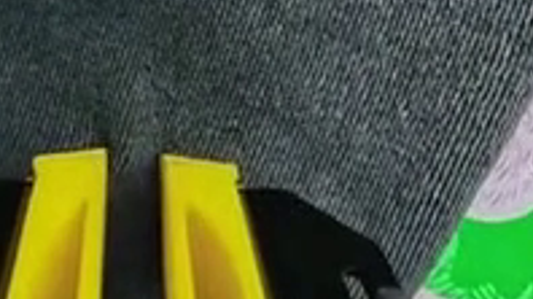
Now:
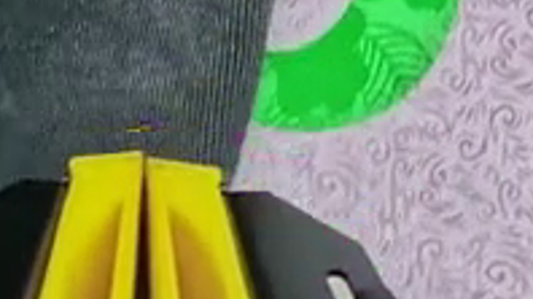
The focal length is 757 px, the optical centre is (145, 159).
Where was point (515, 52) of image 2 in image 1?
out of view
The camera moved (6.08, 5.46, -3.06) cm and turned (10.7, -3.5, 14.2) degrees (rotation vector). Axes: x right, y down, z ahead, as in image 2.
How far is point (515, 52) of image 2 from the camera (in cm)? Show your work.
Same point in image 1: out of view, so can't triangulate
Estimated depth: about 18.2 cm
